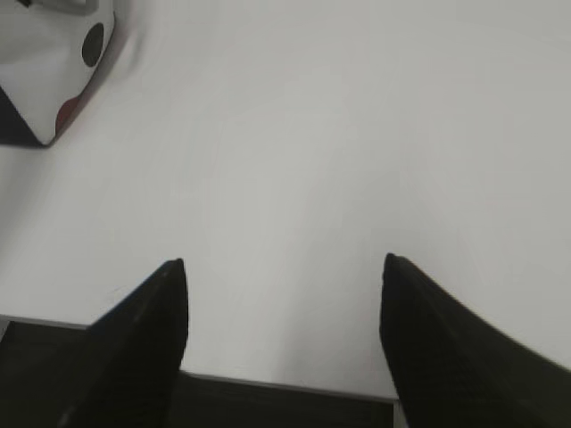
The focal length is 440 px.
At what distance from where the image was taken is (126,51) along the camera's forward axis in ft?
1.733

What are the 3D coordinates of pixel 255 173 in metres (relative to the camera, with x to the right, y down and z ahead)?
(-0.030, -0.023, 0.415)

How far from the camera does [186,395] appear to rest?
313mm

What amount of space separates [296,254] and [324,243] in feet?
0.083

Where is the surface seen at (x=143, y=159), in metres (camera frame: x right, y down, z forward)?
(-0.143, -0.038, 0.434)

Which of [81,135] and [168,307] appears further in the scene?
[81,135]

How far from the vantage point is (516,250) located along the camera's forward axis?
0.355 meters

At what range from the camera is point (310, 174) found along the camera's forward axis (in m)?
0.411

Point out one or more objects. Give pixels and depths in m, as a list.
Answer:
- lunch bag (45, 72): 0.420 m

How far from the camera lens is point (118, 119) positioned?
46.6 centimetres

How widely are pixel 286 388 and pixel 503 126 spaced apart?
0.314 m

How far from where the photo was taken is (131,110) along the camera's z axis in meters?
0.472

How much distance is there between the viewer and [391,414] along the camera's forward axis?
11.93 inches

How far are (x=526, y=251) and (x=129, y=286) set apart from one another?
1.058 ft

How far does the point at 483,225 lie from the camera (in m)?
0.370

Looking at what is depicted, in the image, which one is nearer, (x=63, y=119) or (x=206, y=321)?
(x=206, y=321)

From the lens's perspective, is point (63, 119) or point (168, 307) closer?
point (168, 307)
